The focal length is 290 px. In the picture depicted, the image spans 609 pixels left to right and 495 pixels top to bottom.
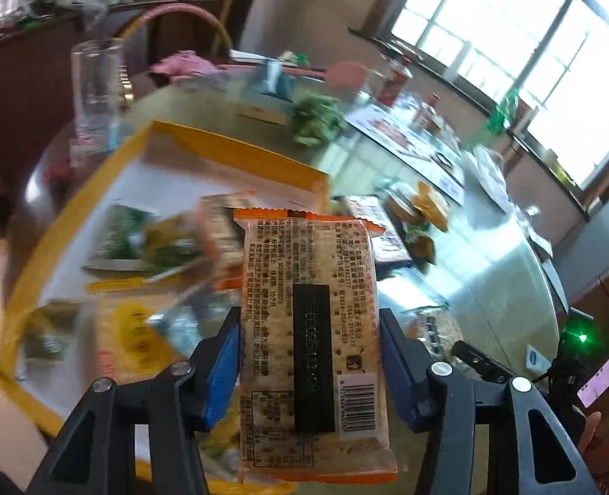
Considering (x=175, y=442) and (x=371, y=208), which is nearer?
(x=175, y=442)

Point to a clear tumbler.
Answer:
[95, 79]

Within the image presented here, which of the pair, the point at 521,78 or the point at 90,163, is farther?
the point at 521,78

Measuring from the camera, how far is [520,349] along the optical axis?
1.151 feet

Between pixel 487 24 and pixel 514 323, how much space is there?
5.458 ft

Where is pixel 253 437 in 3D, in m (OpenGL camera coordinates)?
(-0.018, -0.066, -0.082)

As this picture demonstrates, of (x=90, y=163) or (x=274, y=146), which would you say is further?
(x=274, y=146)

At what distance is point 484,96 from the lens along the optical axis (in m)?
1.234

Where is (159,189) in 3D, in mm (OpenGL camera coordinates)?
(-147, 57, -257)

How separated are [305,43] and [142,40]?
99.5cm

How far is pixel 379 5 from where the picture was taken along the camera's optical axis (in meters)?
1.102

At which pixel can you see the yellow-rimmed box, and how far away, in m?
(241,153), 0.296 m

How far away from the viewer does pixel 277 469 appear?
0.246 ft

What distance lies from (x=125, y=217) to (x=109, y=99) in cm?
23.4

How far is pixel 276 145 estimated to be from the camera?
1.301ft

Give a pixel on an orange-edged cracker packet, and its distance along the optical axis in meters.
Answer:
(310, 334), 0.100 meters

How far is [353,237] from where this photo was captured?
11.8 cm

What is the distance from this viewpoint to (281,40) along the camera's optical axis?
1469 mm

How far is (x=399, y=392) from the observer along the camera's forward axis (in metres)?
0.076

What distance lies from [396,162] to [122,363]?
0.524m
